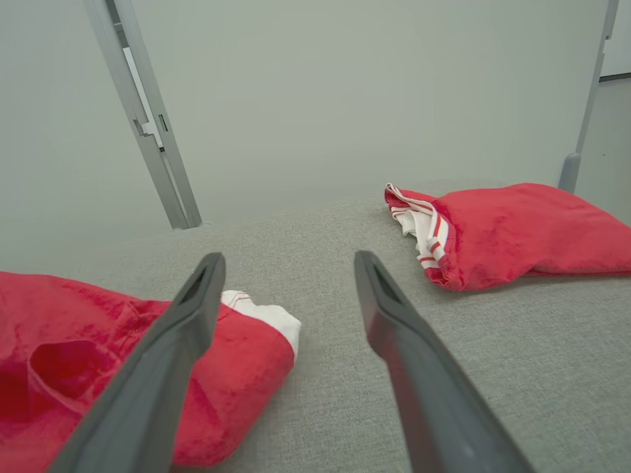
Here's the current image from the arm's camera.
Question: Is the point at [451, 112] less than 100 centimetres from the camera?
(A) No
(B) Yes
Answer: (B)

Question: does the point at [173, 109] sit further than 120 centimetres away from the lens
(A) Yes
(B) No
Answer: (B)

Question: Find the distance between the point at [269, 249] and the camera.
(A) 64 centimetres
(B) 37 centimetres
Answer: (B)

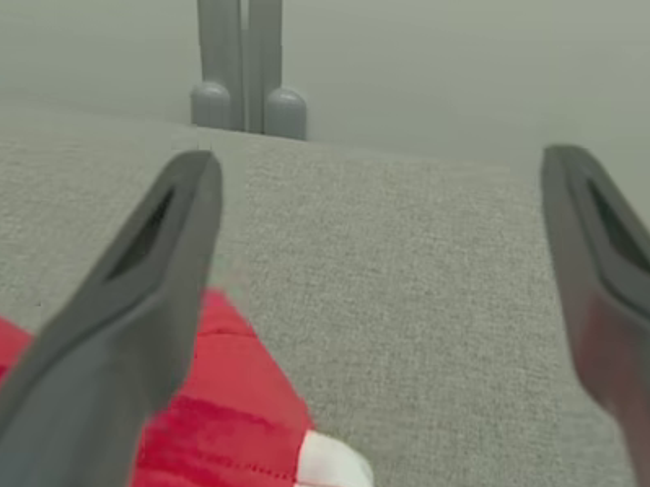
Question: Is the point at [173, 212] less than 5.8 centimetres from the camera?
(A) No
(B) Yes
Answer: (A)

Question: does the point at [416, 367] sit further than 60 centimetres away from the lens
(A) No
(B) Yes
Answer: (A)

Question: Find the distance between the point at [543, 111] and the camera.
(A) 36 centimetres
(B) 70 centimetres
Answer: (B)

